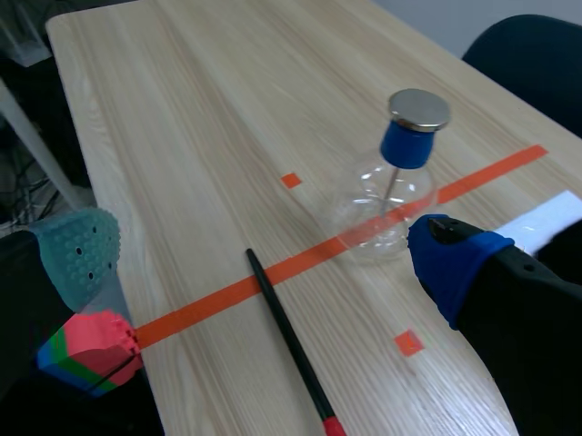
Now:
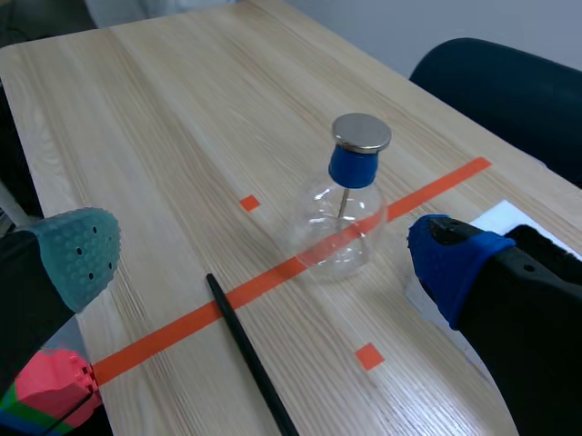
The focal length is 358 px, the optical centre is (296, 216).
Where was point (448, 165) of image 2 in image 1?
[501, 152]
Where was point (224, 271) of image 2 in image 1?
[264, 247]
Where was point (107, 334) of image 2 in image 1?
[149, 301]
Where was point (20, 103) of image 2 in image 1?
[71, 72]
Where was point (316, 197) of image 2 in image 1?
[363, 177]
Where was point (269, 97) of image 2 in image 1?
[314, 74]
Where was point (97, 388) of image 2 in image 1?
[139, 351]
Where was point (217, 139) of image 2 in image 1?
[260, 114]
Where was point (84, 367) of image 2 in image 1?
[127, 330]
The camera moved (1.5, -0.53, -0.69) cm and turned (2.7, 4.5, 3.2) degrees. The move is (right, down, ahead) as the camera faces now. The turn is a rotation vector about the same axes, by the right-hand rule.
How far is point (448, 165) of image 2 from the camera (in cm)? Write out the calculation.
Match in image 1: (501, 152)
Lens distortion: small
Without the rotation = (501, 152) rotated by (-2.7, -4.5, -3.2) degrees = (461, 161)
Shift in x = 461 - 448 = 13 px
Pixels from centre = 461 - 296 = 165 px
Depth = (focal length * move right - pixels from centre * move ahead) / shift = (358 * 1.5 - 165 * (-0.69)) / 13 = (537 - (-113.85)) / 13 = 650.85 / 13 = 50.1 cm
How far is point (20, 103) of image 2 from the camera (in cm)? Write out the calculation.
Match in image 1: (71, 72)
Lens distortion: too large to triangulate
Depth by eye ~ 53.6 cm
